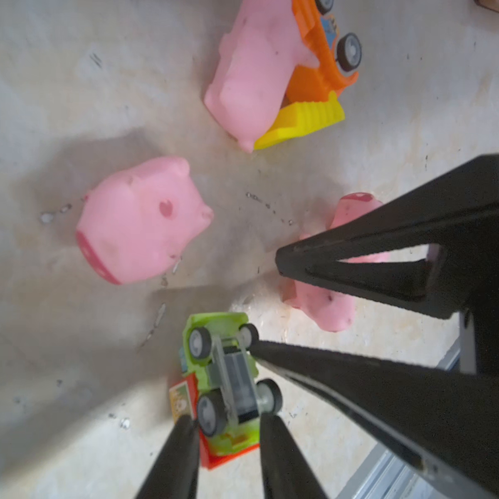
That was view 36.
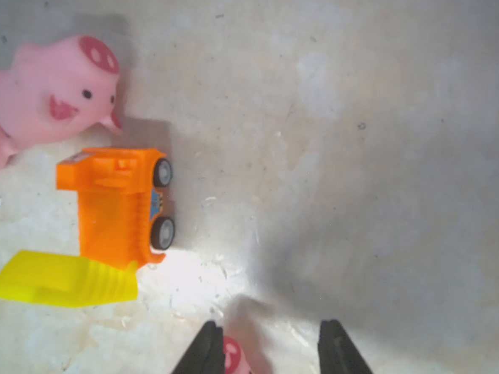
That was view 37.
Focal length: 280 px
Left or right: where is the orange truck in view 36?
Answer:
right
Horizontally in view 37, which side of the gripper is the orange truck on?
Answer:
left
